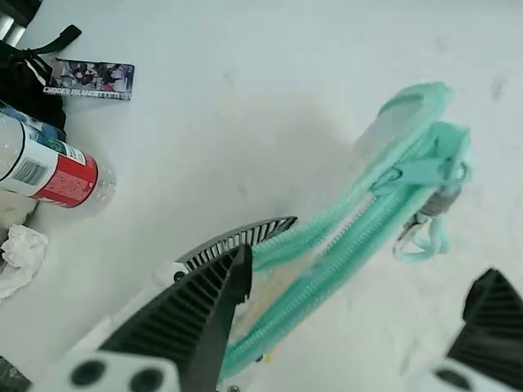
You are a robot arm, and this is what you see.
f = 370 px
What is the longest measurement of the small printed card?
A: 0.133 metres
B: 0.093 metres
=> B
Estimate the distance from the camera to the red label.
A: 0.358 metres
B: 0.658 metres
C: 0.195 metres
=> A
